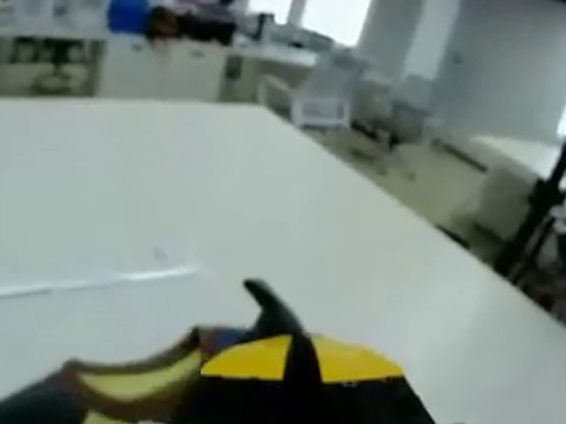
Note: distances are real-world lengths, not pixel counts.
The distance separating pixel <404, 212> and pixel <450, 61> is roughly 4.524 m.
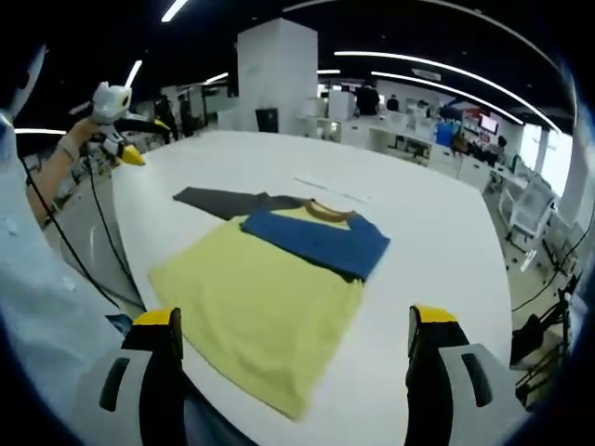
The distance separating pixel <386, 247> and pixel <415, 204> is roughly 0.262 m.
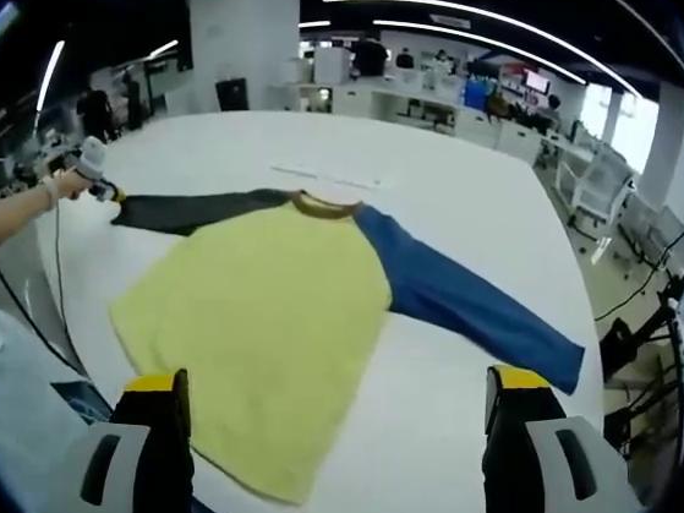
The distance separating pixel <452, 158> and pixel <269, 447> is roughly 0.811 m.
